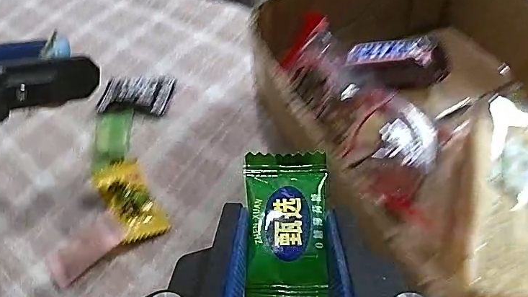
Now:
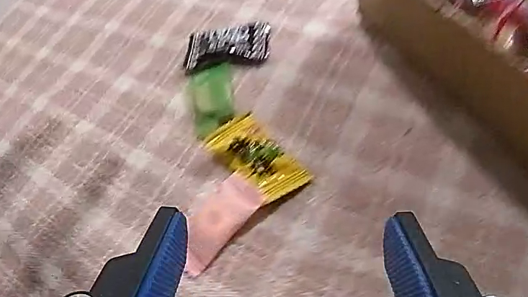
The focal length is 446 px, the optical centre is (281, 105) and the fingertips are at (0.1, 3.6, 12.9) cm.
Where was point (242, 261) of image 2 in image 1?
[99, 285]
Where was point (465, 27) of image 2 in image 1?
[304, 125]
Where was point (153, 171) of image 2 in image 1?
[51, 193]
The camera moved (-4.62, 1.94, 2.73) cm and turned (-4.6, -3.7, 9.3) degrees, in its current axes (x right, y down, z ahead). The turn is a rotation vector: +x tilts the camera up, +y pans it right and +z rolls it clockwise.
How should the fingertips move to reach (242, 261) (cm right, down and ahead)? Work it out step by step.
Same point in image 1: (99, 285)
Lens distortion: too large to triangulate
Depth by eye ≈ 17.7 cm
Right of the camera ≈ -1.6 cm
Down from the camera ≈ 6.5 cm
From the fingertips = (right, down, depth) − fingertips = (-1.6, 6.5, 17.7) − (0.1, 3.6, 12.9) = (-1.7, 2.9, 4.8) cm
Between the fingers? no
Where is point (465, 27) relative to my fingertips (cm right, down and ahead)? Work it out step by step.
Same point in image 1: (304, 125)
Lens distortion: too large to triangulate
Depth by eye ≈ 15.0 cm
Right of the camera ≈ 6.7 cm
Down from the camera ≈ -2.9 cm
From the fingertips = (right, down, depth) − fingertips = (6.7, -2.9, 15.0) − (0.1, 3.6, 12.9) = (6.6, -6.5, 2.1) cm
Between the fingers? no
